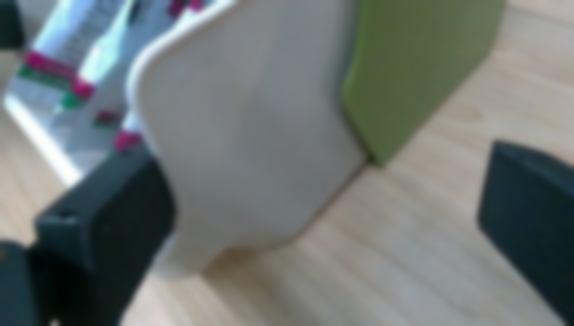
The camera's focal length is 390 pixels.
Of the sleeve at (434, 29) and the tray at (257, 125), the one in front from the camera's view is the tray.
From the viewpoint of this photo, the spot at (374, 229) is 17 centimeters away.
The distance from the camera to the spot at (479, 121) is 20 centimeters.
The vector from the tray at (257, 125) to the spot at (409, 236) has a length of 10 centimeters.
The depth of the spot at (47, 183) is 21 centimeters.
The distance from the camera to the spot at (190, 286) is 16 centimeters.
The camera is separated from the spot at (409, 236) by 16 centimeters.
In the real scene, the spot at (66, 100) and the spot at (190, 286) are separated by 9 centimeters, point to point.
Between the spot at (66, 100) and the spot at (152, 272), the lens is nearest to the spot at (152, 272).
